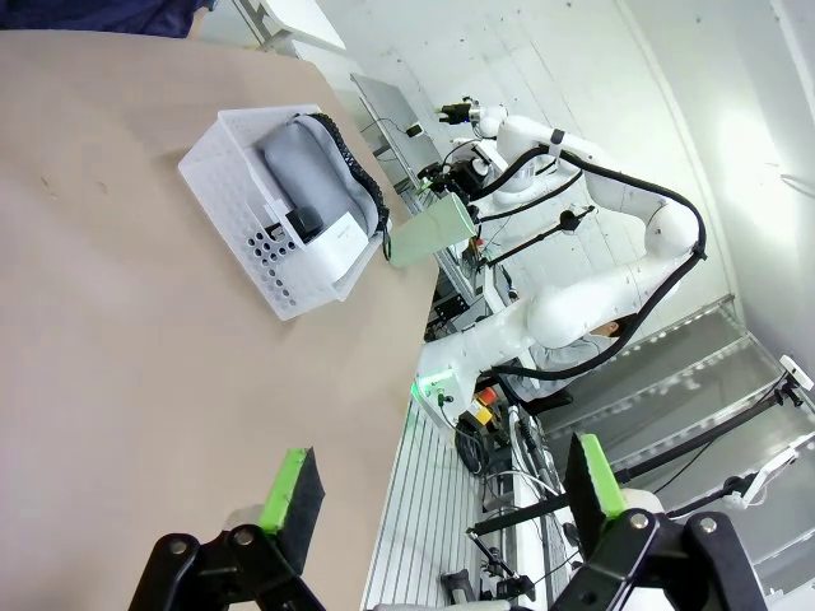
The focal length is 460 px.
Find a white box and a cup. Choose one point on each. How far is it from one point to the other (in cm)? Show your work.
White box: at (338, 243), depth ≈ 48.3 cm
Cup: at (433, 229), depth ≈ 82.3 cm
Offset in the image plane ≈ 14.3 cm
Depth offset = 82.3 − 48.3 = 34.0 cm
Straight-line distance = √(offset in the image plane² + depth offset²) = √(14.3² + 34.0²) = 36.9 cm
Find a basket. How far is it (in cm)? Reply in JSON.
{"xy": [256, 243], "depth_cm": 42.0}
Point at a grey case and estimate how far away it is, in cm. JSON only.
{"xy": [307, 172], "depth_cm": 56.7}
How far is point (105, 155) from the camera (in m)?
0.316
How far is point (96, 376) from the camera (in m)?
0.245
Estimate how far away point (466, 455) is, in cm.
110.9
